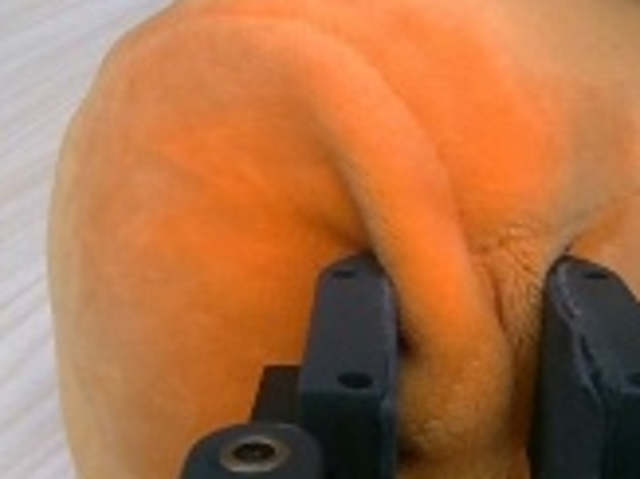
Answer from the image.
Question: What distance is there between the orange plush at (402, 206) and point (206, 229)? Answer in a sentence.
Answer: In the real scene, the orange plush at (402, 206) and point (206, 229) are separated by 2.5 cm, point to point.

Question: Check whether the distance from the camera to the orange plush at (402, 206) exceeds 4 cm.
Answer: yes

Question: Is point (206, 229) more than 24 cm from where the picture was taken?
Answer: no

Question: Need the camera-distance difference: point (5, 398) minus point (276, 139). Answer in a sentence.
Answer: The distance from the camera to point (5, 398) minus the distance to point (276, 139) comes out to 11.7 cm.

